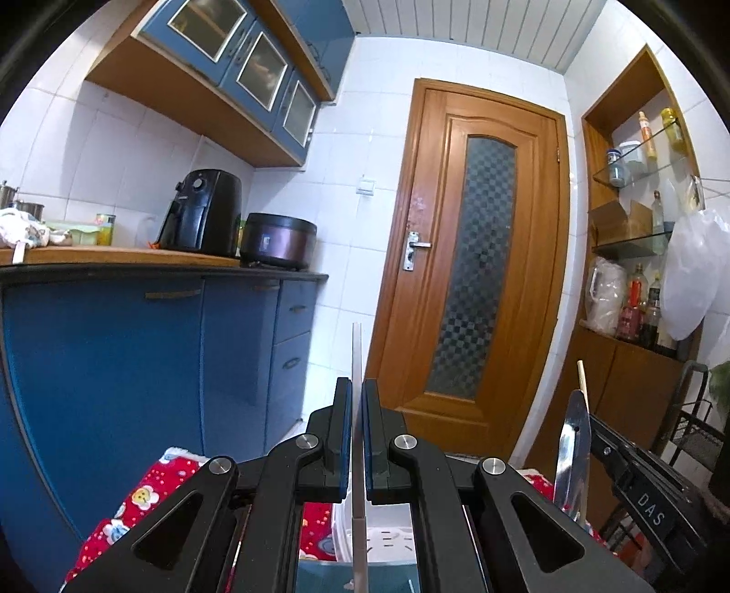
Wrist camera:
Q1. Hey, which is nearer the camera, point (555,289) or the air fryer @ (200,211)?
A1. the air fryer @ (200,211)

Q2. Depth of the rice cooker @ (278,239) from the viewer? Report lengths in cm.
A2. about 103.3 centimeters

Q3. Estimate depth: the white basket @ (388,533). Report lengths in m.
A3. about 0.242 meters

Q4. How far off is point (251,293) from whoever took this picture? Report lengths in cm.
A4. about 77.0 centimeters

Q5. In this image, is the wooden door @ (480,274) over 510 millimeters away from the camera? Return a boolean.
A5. true

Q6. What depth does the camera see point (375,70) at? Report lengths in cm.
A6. about 116.4 centimeters

